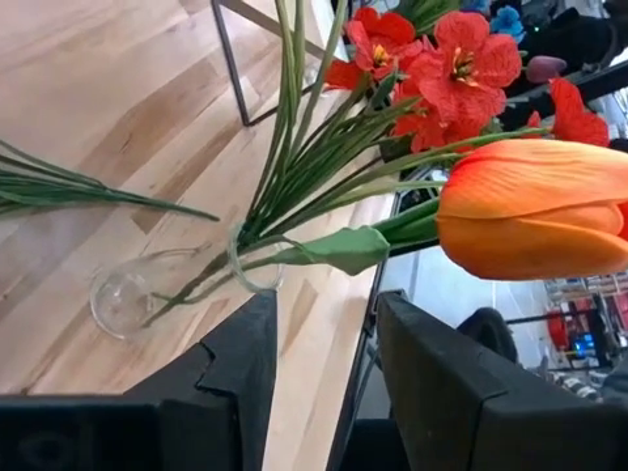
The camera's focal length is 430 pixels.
Input: At which pixel can you see an orange tulip, and how far away, in centimetres?
Output: (552, 209), 8 cm
Input: Pixel (552, 339): less than 180 cm from camera? True or false?
Output: false
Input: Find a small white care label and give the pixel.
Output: can't see any small white care label
Input: Which has the larger depth value, pixel (81, 291) or pixel (234, 387)?
Output: pixel (81, 291)
